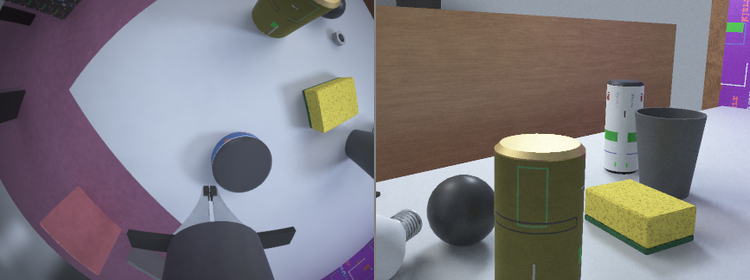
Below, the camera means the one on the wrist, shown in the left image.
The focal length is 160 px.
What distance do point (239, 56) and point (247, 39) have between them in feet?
0.096

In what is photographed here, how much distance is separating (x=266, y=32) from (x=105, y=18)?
131.2 cm

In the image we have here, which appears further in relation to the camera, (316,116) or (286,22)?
(316,116)

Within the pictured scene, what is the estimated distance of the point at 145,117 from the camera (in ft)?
0.747

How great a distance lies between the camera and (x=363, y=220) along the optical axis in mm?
256

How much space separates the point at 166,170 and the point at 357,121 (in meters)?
0.389

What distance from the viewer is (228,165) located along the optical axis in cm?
19.9

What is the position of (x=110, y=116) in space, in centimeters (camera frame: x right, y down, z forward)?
(-12.1, -3.7, 23.2)

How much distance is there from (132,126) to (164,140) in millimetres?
54

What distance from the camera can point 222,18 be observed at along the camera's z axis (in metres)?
0.177

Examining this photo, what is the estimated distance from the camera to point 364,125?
7.30 inches

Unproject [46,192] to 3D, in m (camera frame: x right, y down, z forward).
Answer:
(-1.892, 0.675, 1.471)

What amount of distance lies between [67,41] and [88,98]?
55.12 inches

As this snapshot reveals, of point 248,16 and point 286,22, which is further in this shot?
point 248,16

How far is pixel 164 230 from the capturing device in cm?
137.0

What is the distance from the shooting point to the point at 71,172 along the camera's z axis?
1297 millimetres

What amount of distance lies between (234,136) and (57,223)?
149.8cm

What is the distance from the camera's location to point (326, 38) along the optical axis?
0.516 feet

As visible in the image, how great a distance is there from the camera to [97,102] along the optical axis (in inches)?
8.98

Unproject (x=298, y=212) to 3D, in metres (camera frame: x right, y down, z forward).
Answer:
(0.233, 0.156, 0.254)
